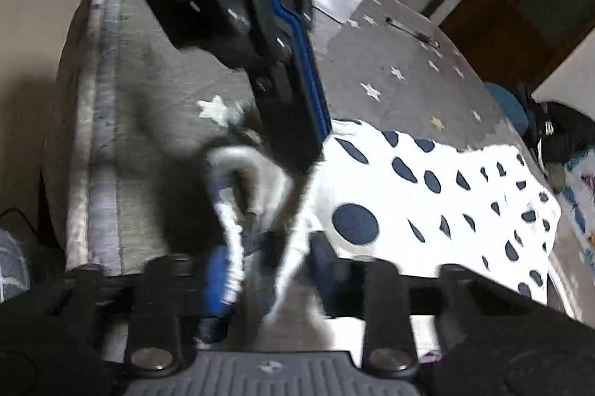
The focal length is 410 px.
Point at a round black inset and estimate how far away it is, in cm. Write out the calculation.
Pixel: (354, 221)
Endpoints: (338, 206), (373, 240)
Size in pixels = sqrt((373 - 338)**2 + (240 - 206)**2) = 49 px
Real size ~ 2.4 cm
Distance = focal length * real size / size in pixels = 410 * 2.4 / 49 = 20.1 cm
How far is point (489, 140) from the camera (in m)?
0.518
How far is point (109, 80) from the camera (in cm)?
21.7
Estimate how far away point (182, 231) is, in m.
0.181
